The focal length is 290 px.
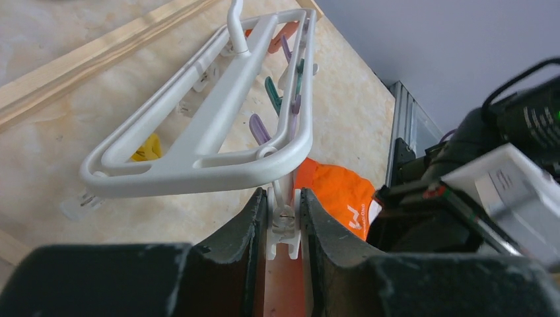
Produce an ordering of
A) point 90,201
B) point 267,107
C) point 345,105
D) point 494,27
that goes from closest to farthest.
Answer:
point 90,201, point 267,107, point 345,105, point 494,27

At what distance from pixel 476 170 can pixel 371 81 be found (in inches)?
21.66

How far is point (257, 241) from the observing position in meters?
0.10

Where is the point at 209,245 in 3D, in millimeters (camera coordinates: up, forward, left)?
(-24, 78, 21)

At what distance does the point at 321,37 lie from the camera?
595 mm

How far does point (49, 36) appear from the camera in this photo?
0.868 ft

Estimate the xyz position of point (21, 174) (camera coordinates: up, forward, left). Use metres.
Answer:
(-0.013, 0.221, 0.206)

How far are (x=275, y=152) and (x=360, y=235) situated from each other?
1.144 ft

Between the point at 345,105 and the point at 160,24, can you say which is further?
the point at 345,105

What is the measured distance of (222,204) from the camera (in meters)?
0.33

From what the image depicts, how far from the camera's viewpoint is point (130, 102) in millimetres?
294

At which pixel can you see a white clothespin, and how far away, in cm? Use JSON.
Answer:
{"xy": [284, 231], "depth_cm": 13.4}

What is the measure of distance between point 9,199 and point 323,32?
576mm

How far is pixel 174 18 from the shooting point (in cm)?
33.8

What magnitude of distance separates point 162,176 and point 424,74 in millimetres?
796

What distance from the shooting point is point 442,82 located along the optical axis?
75.6cm

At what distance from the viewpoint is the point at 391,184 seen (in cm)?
57.7
